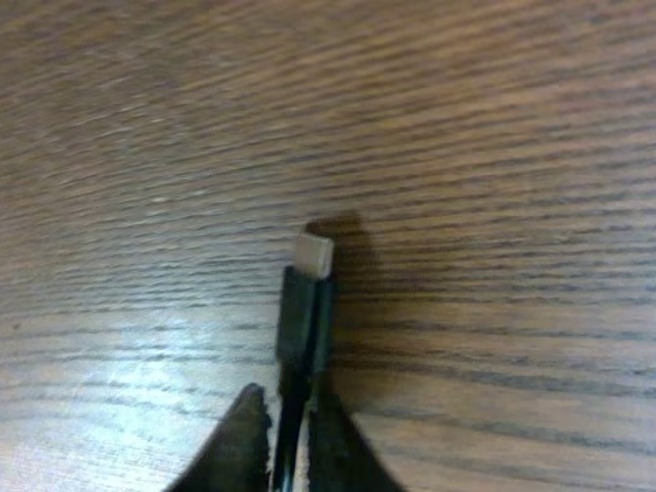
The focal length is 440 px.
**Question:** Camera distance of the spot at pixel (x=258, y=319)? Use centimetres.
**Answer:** 9.6

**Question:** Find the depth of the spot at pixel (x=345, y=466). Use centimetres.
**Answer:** 6.1

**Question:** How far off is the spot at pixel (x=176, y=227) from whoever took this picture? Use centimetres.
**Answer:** 9.4

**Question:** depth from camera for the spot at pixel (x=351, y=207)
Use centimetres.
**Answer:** 8.1

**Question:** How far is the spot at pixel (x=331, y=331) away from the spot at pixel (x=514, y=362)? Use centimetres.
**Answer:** 3.3

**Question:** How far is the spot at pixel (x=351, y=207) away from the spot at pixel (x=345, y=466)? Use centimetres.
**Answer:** 4.2

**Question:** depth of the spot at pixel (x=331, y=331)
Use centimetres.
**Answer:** 8.7

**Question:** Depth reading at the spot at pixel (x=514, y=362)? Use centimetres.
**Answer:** 8.2

